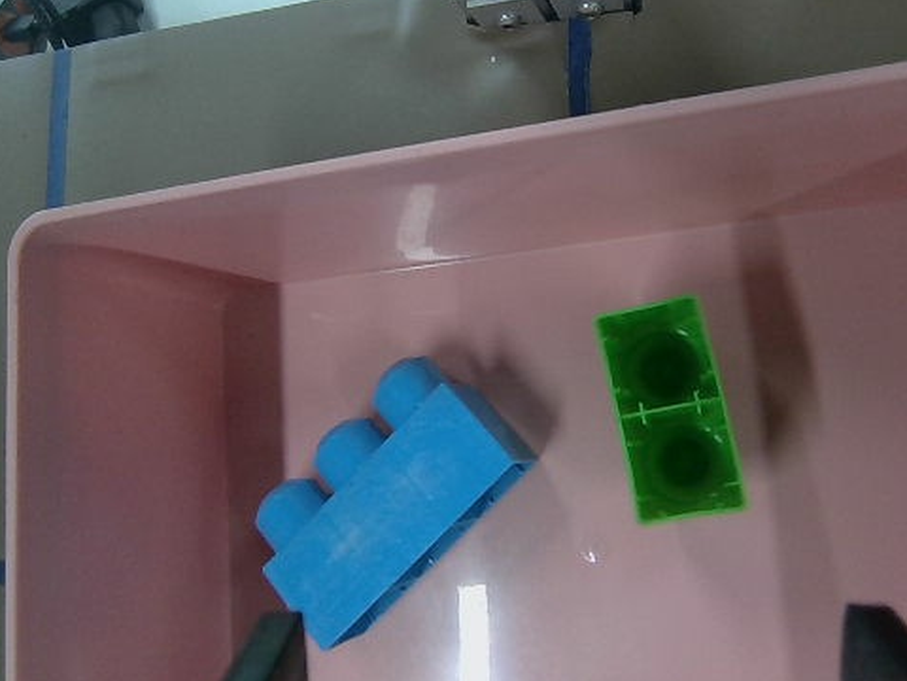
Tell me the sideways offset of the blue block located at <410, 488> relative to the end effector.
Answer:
From here, 4 cm to the left.
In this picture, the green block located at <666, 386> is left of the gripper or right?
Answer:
Confirmed: right.
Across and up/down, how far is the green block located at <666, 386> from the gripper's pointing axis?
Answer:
It's 4 cm to the right and 2 cm up in the gripper's frame.
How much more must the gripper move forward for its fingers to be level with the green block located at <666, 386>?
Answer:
Looks like 12 cm.
